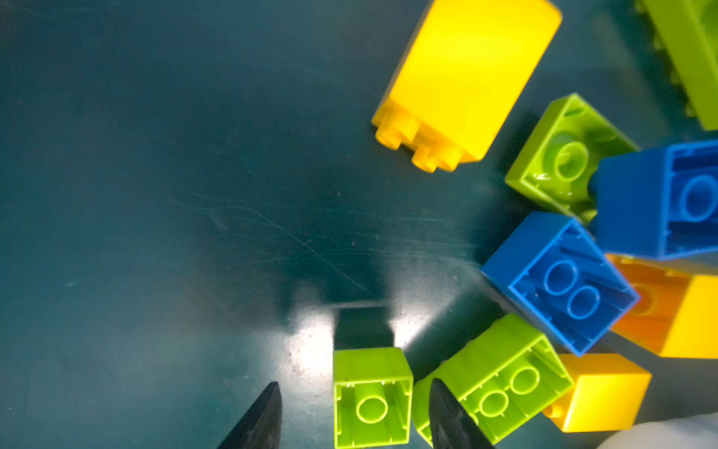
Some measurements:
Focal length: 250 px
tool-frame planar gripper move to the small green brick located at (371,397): right by 0.7 centimetres and down by 0.9 centimetres
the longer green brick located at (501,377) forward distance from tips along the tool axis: 1.1 centimetres
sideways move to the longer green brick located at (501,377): right by 6.5 centimetres
